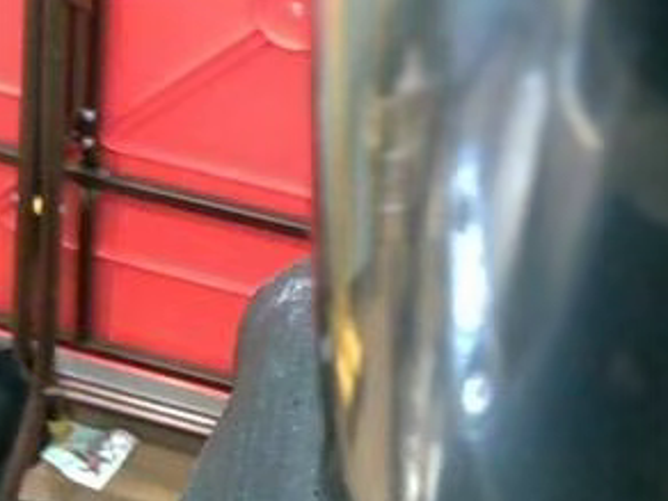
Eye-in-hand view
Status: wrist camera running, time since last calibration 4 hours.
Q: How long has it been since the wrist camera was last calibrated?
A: It has been 4 hours since the last calibration.
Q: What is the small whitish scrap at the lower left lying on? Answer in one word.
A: Floor
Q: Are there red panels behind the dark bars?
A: Yes, there are red panels behind the dark bars.
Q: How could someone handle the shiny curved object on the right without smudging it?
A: Hold it gently with a soft, clean cloth so no fingerprints are left on the glossy surface.
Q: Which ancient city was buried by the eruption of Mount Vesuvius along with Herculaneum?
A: Pompeii
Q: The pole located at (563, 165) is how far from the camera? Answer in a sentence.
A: The pole located at (563, 165) sits 2.8 inches from the camera.
